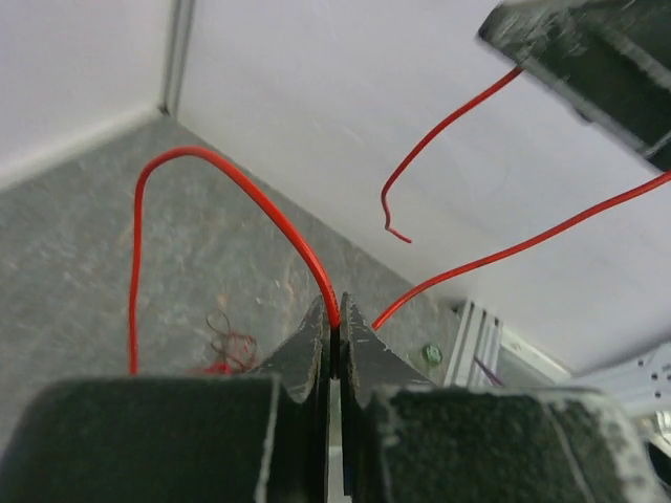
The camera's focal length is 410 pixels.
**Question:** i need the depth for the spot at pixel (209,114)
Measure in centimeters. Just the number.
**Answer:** 81.6

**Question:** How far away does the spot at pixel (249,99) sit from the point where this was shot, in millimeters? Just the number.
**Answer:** 761

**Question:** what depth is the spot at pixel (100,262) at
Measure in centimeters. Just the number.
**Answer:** 56.3

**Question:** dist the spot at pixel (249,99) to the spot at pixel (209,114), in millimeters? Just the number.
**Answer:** 107

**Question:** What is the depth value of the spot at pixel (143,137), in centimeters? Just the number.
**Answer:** 73.8

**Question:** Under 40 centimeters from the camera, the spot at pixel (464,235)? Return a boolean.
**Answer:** false

